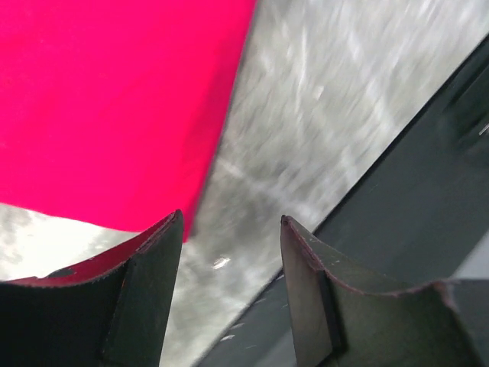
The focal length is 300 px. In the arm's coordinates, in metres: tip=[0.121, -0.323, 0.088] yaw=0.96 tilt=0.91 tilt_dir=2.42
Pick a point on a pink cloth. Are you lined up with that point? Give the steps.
Pink cloth: at (116, 87)
Spot straight below the gripper: (222, 210)
Gap right in the image ≈ -0.077 m
Gap up in the image ≈ 0.087 m
Image right, in the arm's axes = (cos(yaw), sin(yaw)) = (cos(0.96), sin(0.96)) = (0.574, 0.819)
Image up, in the arm's axes = (-sin(yaw), cos(yaw)) = (-0.819, 0.574)
Move = gap right · image right + gap up · image up = -0.077 · (0.574, 0.819) + 0.087 · (-0.819, 0.574) = (-0.115, -0.013) m
Target = tip + move = (0.121, -0.323) + (-0.115, -0.013) = (0.006, -0.336) m
Length of the move = √((-0.115)² + (-0.013)²) = 0.116 m
Lined up (within 0.02 m)? 0.116 ≥ 0.02, so no
